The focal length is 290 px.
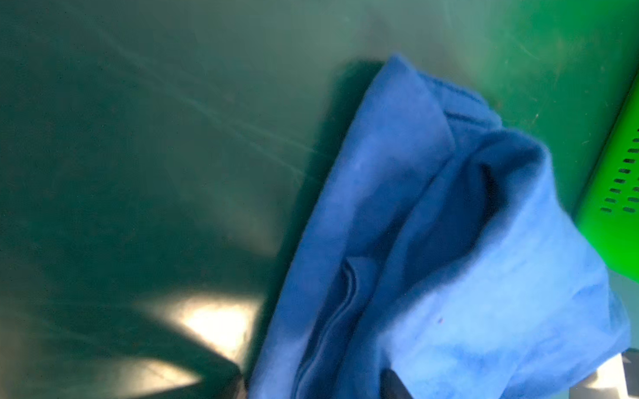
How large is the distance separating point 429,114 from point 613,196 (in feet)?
0.766

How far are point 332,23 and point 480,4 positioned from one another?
0.065 m

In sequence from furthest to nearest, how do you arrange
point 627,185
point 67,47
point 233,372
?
point 627,185 → point 233,372 → point 67,47

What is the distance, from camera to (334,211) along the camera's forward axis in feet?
0.287

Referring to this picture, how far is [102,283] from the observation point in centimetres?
6.2

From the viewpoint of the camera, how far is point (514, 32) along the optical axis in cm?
11.8

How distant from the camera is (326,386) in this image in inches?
3.96

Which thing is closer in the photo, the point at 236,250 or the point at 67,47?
the point at 67,47

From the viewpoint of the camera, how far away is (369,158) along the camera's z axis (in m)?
0.087

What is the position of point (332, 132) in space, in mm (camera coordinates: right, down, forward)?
(4, -18, 84)

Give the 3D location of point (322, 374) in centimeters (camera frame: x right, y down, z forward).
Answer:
(0.1, 5.6, 9.9)

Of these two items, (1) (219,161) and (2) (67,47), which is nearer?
(2) (67,47)

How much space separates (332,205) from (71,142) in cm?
6.1

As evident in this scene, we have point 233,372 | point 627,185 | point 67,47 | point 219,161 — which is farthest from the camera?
point 627,185

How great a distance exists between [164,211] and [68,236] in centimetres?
1.7

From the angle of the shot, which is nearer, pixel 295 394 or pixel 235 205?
pixel 235 205

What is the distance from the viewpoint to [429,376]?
10.6 cm

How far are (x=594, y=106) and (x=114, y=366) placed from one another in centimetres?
28.6

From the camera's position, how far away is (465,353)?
0.116 metres

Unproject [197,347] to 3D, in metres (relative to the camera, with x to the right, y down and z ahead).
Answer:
(-0.034, 0.039, 0.081)

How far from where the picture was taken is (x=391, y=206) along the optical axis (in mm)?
100

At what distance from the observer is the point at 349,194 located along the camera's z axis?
8.8cm

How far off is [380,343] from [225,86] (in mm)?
78
